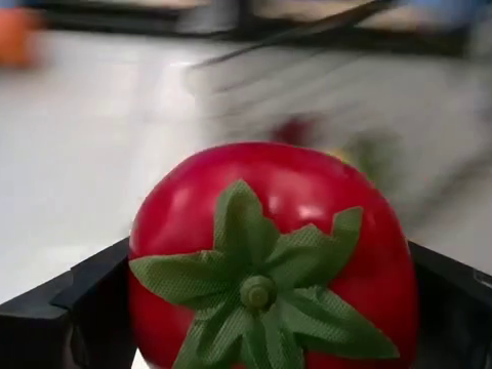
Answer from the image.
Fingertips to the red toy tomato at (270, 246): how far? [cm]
4.6
